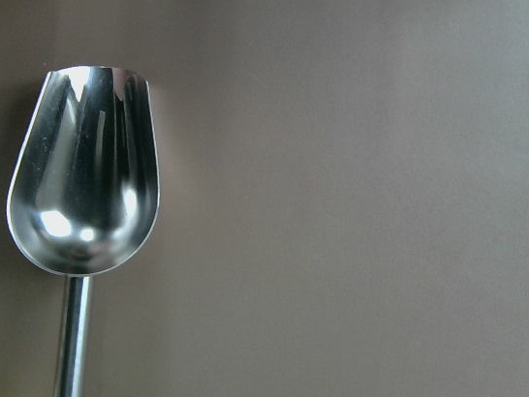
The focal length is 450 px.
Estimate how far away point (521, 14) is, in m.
0.337
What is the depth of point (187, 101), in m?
0.331
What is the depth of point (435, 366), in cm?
34.4
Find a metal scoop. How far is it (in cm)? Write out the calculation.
Location: (83, 194)
Edges: (7, 216), (134, 252)
Span in pixels = sqrt((134 - 7)**2 + (252 - 216)**2) = 132 px
Actual span ~ 8.5 cm
Distance from the camera = focal length * actual span / span in pixels = 450 * 8.5 / 132 = 29.0 cm
